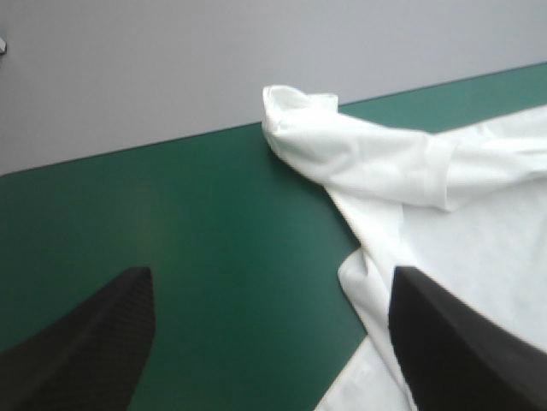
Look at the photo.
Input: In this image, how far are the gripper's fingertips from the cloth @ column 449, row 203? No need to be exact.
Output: 35 cm
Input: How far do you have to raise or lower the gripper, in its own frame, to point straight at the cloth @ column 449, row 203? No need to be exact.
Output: down 9 cm
